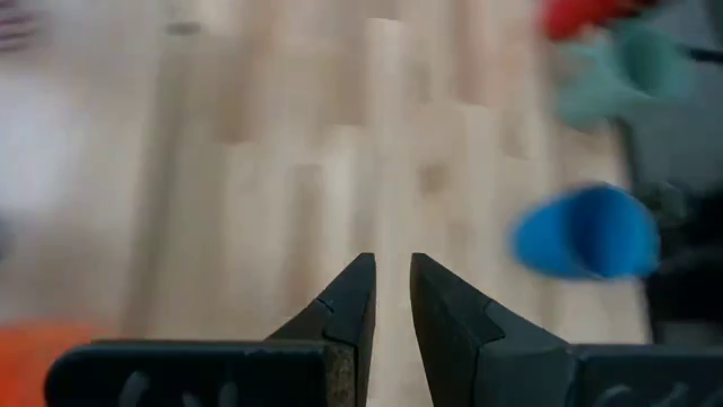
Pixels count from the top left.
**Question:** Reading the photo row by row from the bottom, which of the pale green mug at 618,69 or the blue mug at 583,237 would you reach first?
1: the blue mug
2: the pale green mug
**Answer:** 1

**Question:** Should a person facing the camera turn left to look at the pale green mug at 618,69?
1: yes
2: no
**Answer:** 1

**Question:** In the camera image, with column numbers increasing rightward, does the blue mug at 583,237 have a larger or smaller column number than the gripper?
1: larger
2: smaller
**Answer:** 1

